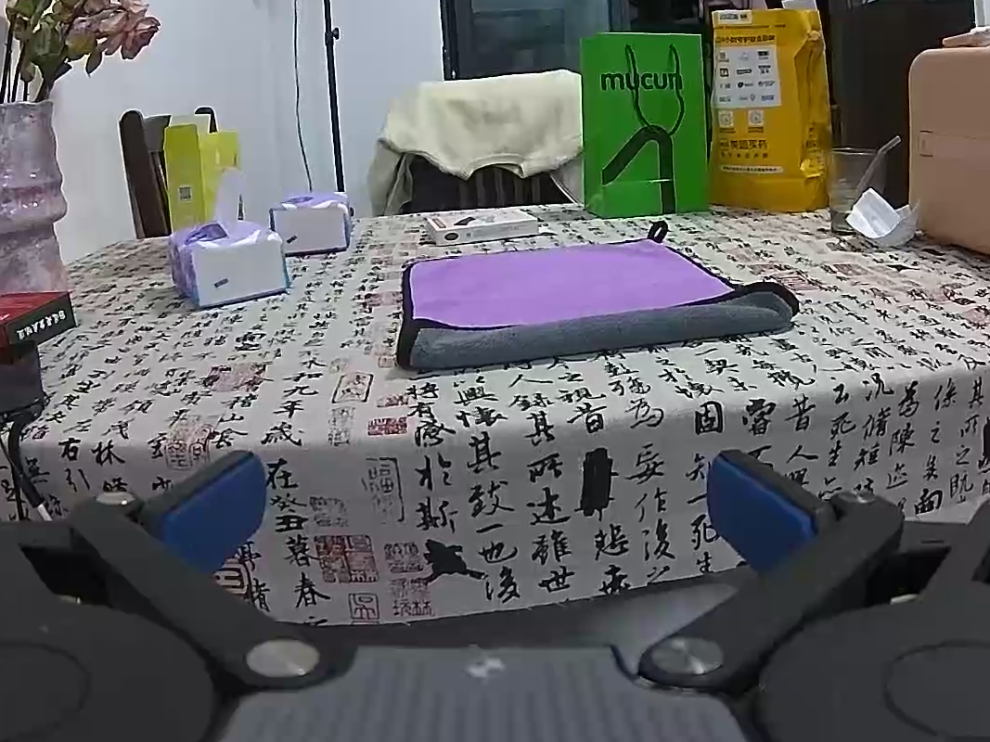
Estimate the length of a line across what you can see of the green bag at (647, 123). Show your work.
Real span ~ 18.6 cm
Endpoints: (583, 125), (707, 122)
Span in the image = sqrt((707 - 583)**2 + (125 - 122)**2) = 124 px
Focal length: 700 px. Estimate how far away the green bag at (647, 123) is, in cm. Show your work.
Distance from the camera = focal length * real span / span in the image = 700 * 18.6 / 124 = 105.0 cm
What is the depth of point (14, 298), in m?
0.59
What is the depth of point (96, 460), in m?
0.36
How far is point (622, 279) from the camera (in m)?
0.63
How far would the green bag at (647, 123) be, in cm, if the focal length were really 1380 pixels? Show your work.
Distance from the camera = focal length * real span / span in the image = 1380 * 18.6 / 124 = 207.0 cm
